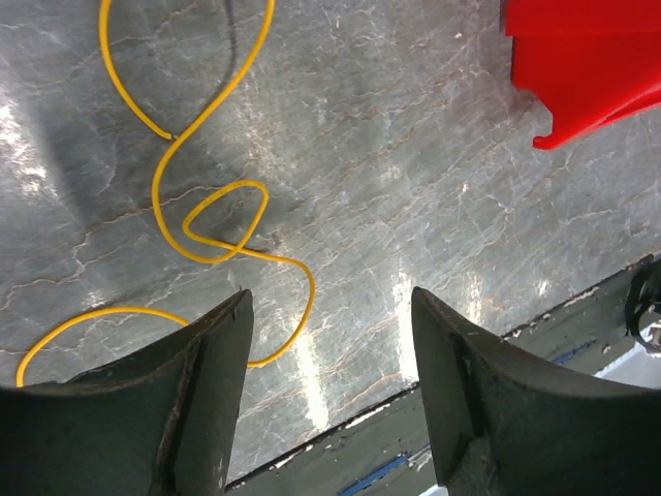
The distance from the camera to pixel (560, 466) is 5.7 cm.
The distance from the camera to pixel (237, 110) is 14.4 cm.
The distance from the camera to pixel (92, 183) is 13.1 cm.
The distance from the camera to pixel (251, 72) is 14.2 cm.
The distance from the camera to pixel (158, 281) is 15.4 cm.
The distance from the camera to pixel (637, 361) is 43.4 cm.
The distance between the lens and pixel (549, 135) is 18.7 cm.
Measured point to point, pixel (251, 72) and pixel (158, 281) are 8.5 cm apart.
